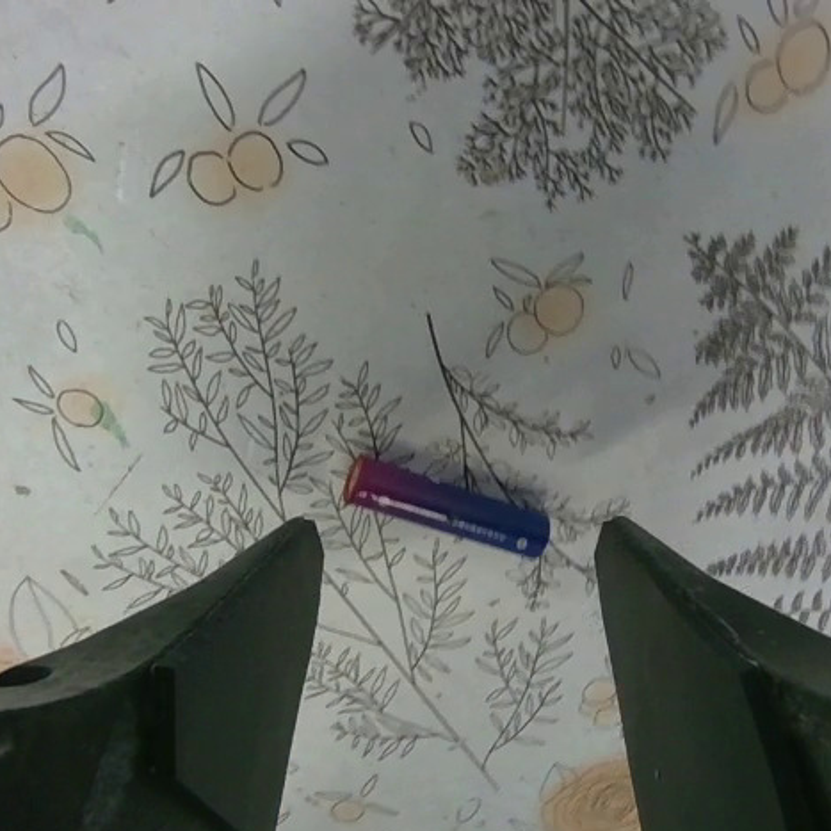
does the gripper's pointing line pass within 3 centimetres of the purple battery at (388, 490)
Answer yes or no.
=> yes
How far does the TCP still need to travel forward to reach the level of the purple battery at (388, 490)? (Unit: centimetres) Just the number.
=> 1.1
